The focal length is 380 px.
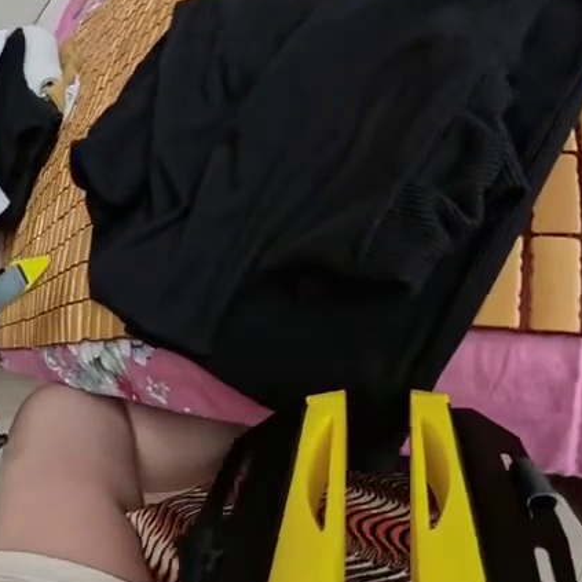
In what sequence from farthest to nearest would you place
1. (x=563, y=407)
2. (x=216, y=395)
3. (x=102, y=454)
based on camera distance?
(x=102, y=454), (x=216, y=395), (x=563, y=407)

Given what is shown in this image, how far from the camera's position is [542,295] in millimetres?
147

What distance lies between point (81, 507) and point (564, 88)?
20.29 inches

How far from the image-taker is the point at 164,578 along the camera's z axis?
0.961ft

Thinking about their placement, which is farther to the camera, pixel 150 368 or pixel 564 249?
pixel 150 368

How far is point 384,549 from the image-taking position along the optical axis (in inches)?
10.50

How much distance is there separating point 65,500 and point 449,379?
403 mm

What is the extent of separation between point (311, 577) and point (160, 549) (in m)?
0.362

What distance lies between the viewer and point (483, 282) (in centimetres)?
15.0

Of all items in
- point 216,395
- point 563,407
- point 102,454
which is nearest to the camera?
point 563,407

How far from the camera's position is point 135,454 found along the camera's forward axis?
503mm

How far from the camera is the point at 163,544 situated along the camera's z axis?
0.327 meters

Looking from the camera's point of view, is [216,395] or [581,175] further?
[216,395]

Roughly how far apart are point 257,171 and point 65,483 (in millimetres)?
382

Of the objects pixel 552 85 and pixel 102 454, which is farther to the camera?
pixel 102 454

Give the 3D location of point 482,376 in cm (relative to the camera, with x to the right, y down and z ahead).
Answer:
(9.0, 3.8, 16.3)

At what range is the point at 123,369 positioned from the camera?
0.383 m

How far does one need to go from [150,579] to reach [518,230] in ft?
1.345

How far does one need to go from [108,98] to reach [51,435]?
0.484 m

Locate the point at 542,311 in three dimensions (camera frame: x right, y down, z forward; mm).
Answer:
(109, 4, 145)

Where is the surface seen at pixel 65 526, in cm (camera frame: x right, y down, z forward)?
(-23.9, 21.0, 30.7)

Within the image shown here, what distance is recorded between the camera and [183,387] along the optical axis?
31.7 centimetres

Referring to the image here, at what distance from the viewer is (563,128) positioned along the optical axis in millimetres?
147
